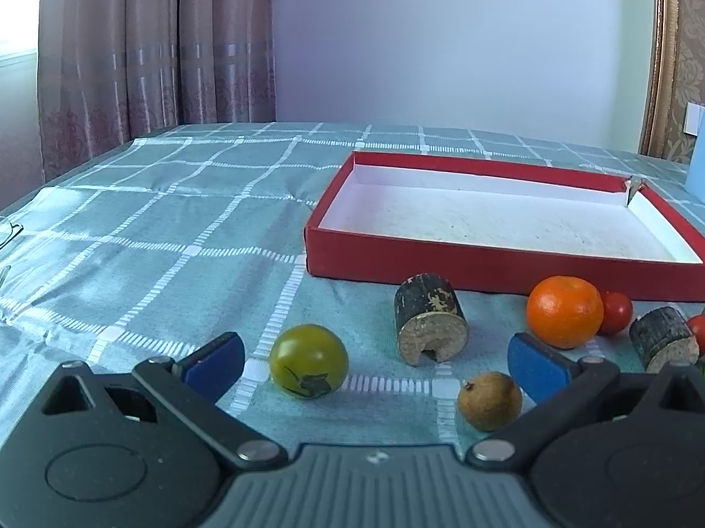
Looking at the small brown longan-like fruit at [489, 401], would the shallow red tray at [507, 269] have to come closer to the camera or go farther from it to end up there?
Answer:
Closer.
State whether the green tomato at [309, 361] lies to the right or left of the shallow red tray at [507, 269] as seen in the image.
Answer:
Left.
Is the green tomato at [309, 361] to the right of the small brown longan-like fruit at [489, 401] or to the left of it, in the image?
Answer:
Left.
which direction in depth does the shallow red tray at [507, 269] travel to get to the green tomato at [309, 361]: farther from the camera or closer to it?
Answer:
Closer.
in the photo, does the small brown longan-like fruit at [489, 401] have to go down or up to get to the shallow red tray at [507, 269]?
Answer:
Up.
